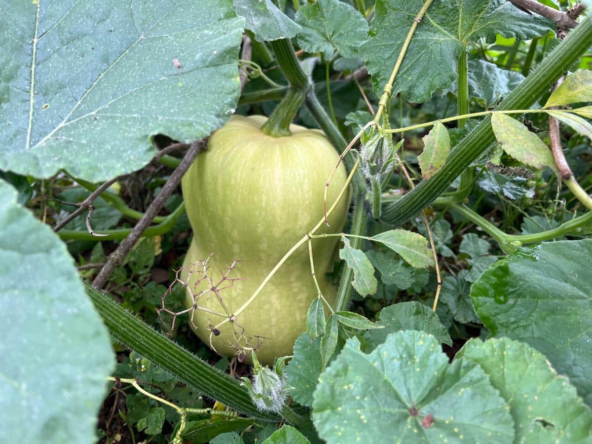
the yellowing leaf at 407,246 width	2 centimetres
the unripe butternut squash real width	15 centimetres
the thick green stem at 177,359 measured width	2 centimetres
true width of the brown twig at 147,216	1 centimetre
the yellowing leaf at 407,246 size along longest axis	5 centimetres
